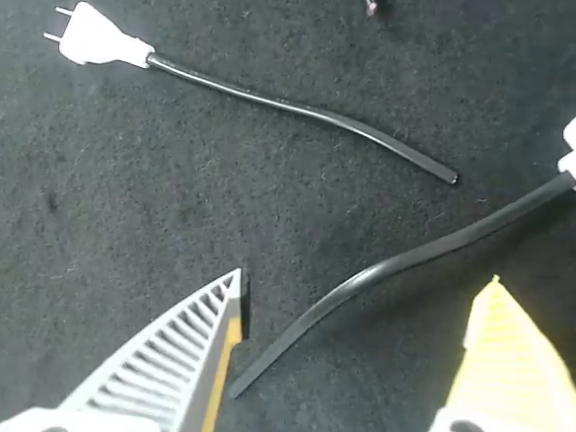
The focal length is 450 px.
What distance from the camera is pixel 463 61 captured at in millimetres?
154

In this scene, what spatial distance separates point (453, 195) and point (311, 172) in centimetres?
4.8

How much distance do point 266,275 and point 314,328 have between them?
25 mm

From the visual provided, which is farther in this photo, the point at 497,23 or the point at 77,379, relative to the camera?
the point at 77,379

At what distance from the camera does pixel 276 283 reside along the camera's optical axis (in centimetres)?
15.9

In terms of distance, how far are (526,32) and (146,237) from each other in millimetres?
152

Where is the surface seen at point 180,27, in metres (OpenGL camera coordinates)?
(-0.045, 0.079, -0.185)

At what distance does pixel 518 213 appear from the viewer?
140 mm

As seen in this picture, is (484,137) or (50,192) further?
(50,192)

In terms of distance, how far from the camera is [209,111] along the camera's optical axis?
0.577 ft

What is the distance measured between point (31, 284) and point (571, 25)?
223 millimetres

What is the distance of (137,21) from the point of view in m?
0.191

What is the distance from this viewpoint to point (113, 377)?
8.6 centimetres

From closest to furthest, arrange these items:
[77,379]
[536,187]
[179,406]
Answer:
[179,406] → [536,187] → [77,379]

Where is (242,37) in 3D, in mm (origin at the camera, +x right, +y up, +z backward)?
(-18, 71, -177)

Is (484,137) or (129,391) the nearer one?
(129,391)

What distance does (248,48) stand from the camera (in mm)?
176

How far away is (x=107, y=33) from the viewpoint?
7.31 inches

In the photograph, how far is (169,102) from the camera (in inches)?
7.14

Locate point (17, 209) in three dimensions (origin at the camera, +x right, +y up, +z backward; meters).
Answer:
(-0.120, 0.003, -0.194)

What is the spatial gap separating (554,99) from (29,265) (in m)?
0.207

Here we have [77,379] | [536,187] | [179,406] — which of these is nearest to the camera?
[179,406]

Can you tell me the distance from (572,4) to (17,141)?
0.734ft
